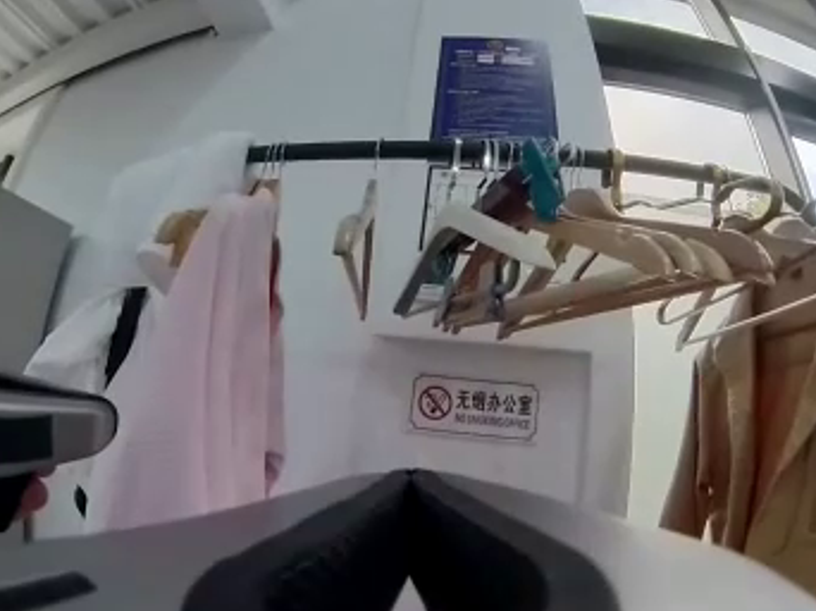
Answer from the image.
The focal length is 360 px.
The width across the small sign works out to 11.2 cm.
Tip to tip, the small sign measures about 24.7 cm.
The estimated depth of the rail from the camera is 46.6 cm.
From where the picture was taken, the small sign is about 68.3 cm away.
